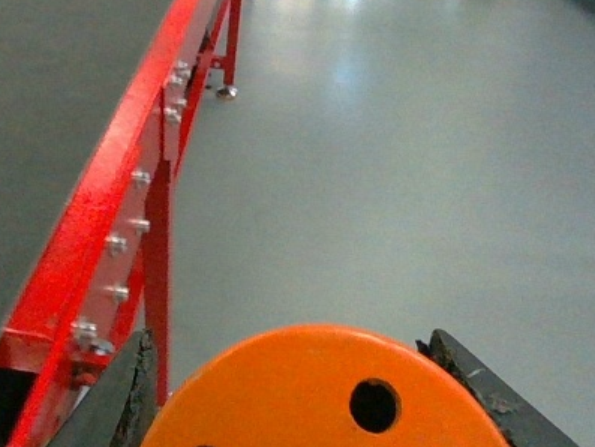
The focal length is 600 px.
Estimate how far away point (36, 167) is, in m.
0.509
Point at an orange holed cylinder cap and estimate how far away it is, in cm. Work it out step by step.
Pixel: (312, 428)
Opposite edges: (152, 427), (496, 427)
Span in pixels = 496 - 152 = 344 px
Real span ≈ 4.2 cm
Distance = focal length · real span / span in pixels = 600 · 4.2 / 344 = 7.3 cm
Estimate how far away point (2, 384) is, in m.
0.360
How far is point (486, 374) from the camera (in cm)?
8.3
